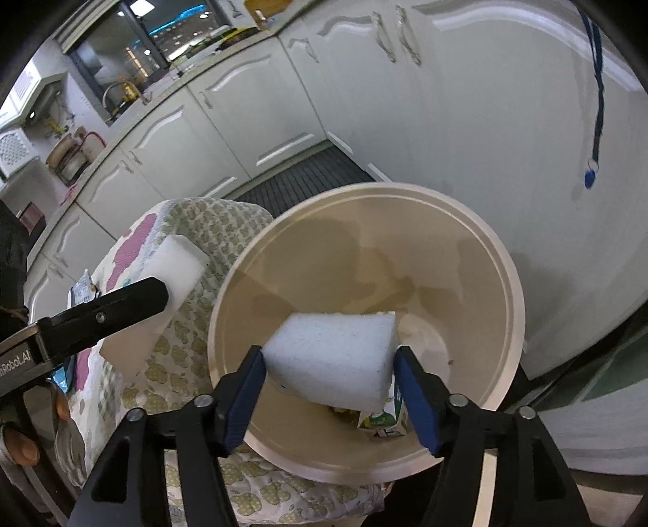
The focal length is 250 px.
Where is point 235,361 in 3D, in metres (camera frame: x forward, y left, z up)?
(0.219, 0.085, -0.070)

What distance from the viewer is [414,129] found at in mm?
397

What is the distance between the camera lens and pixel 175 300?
116mm

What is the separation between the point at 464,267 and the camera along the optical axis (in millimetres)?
216

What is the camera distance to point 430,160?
0.42 meters

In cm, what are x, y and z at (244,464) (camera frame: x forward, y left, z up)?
(14.6, 6.2, -13.3)

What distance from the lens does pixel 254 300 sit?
10.52 inches

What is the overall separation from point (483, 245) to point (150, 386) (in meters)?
0.28

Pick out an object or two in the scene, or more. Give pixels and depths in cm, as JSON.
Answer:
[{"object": "bin", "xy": [478, 243], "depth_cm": 17.9}, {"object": "green-and-white carton", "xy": [385, 422], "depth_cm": 24.1}]

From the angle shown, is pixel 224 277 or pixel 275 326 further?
pixel 224 277

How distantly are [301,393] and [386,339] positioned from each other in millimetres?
49

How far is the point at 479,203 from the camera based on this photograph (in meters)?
0.34

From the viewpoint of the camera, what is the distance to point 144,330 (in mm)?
108

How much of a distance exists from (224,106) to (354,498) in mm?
1342

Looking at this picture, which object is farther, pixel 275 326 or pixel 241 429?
pixel 275 326

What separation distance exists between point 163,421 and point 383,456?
145 mm

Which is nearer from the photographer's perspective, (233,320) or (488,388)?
(488,388)

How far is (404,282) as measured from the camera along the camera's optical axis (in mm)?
342
